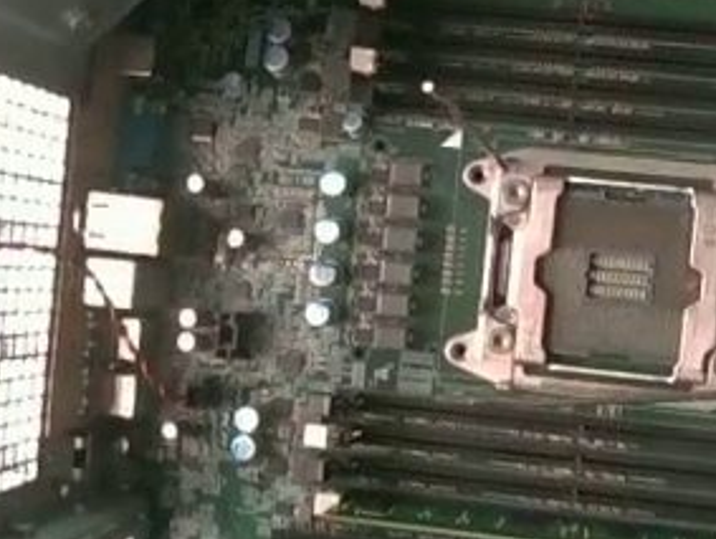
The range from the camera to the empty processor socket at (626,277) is 11.9 inches.
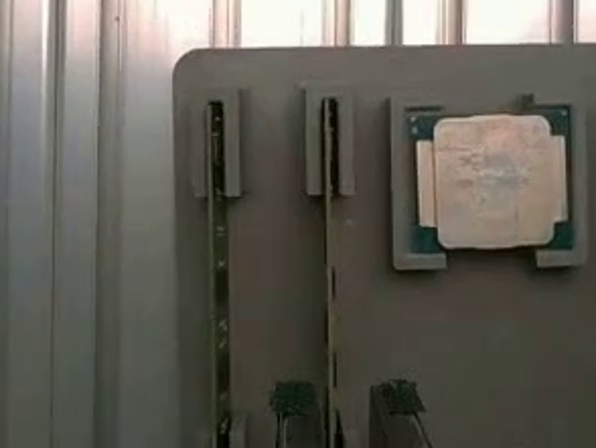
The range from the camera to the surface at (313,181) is 9.9 inches.
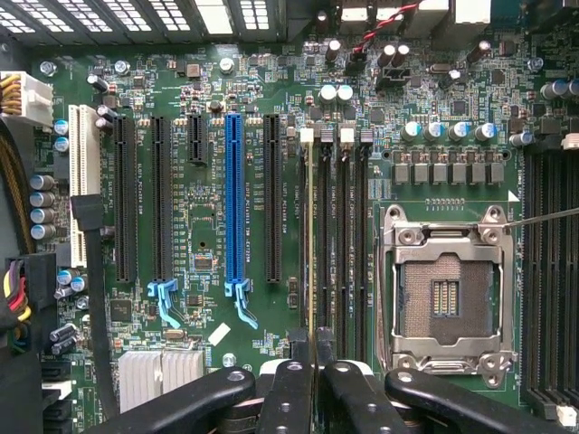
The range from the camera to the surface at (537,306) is 7.8 inches.
